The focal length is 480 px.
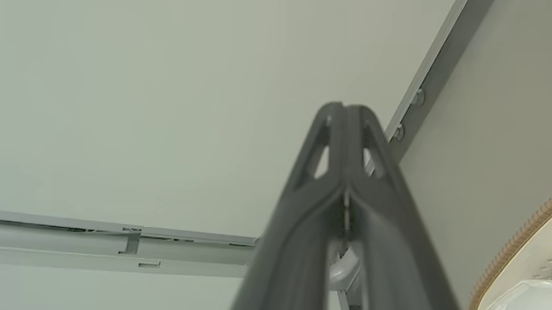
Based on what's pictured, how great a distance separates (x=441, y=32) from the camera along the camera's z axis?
29.96 inches

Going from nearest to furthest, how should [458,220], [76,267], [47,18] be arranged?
1. [47,18]
2. [458,220]
3. [76,267]

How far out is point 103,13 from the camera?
705 millimetres

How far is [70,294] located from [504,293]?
66.4cm

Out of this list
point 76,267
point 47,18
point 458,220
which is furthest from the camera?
point 76,267

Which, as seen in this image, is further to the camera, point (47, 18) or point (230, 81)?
point (230, 81)

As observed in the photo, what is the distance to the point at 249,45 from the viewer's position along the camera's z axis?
760 mm

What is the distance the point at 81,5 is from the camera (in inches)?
27.31

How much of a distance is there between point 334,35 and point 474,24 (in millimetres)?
259

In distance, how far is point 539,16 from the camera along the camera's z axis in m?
0.641

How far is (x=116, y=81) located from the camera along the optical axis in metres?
0.788

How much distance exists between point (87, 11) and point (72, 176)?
33.7 cm

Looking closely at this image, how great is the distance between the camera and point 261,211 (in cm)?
101.8

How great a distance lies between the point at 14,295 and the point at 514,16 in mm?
893

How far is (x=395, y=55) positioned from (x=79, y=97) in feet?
1.726

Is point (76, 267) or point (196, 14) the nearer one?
point (196, 14)

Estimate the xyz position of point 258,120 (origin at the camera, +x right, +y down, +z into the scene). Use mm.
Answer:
(-30, -62, 864)

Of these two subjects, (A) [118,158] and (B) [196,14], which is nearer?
(B) [196,14]

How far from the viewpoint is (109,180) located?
930 millimetres

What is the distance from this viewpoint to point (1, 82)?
2.517 ft

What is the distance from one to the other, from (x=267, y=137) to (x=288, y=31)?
0.727 feet

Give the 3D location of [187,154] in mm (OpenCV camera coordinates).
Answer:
(-160, -4, 903)

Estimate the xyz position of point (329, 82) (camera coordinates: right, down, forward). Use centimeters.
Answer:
(9.2, -12.5, 81.7)
